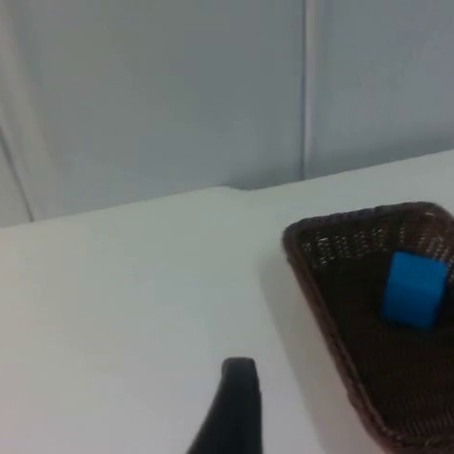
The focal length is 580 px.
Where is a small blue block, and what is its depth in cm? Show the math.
Location: (417, 278)
Edges: (406, 323), (422, 257)
Apparent size = √((422 − 406)² + (323 − 257)²) = 68 px
True size ≈ 6.8 cm
Depth = focal length × true size ÷ apparent size = 580 × 6.8 ÷ 68 = 58.0 cm
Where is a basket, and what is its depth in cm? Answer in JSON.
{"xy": [425, 388], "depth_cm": 53.5}
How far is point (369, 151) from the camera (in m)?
0.879
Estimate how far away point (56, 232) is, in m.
0.783
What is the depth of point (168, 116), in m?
0.754
